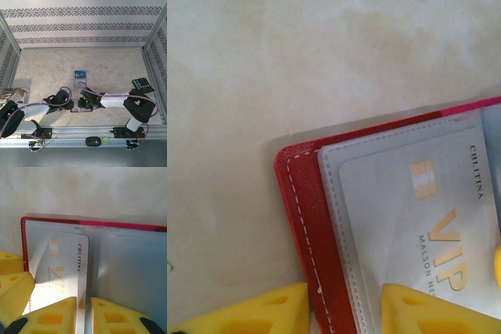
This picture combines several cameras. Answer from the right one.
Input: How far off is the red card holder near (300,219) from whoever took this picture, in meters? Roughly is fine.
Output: Around 0.09 metres.
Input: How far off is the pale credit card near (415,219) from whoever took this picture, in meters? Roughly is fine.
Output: Around 0.10 metres.
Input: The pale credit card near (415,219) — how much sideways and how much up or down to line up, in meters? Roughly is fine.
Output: 0.02 metres to the right and 0.02 metres up.
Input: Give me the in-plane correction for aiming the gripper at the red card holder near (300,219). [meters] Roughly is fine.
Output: You'd go 0.01 metres to the left and 0.02 metres up.
